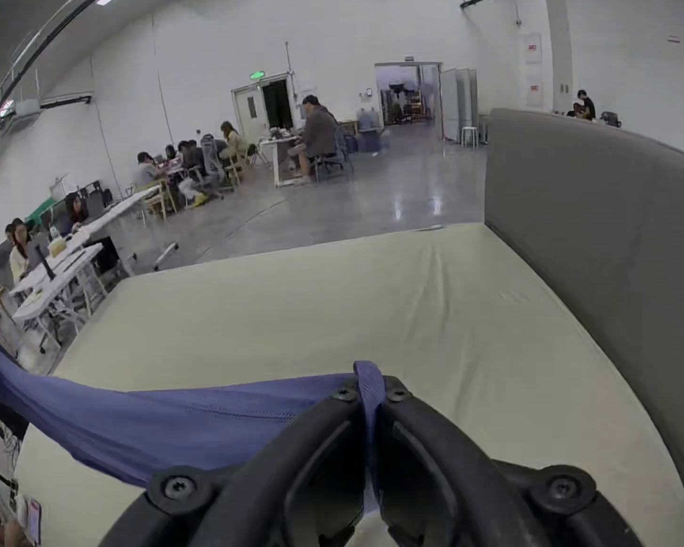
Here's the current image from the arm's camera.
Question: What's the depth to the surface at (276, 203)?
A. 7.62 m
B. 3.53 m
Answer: B

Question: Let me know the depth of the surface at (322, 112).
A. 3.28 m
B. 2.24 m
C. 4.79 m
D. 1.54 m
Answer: A

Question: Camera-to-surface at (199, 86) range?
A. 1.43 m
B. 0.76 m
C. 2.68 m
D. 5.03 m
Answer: D

